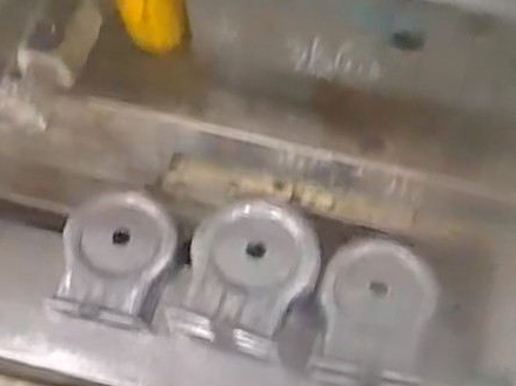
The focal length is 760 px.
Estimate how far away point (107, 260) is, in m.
0.616
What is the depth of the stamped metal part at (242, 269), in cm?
60.4
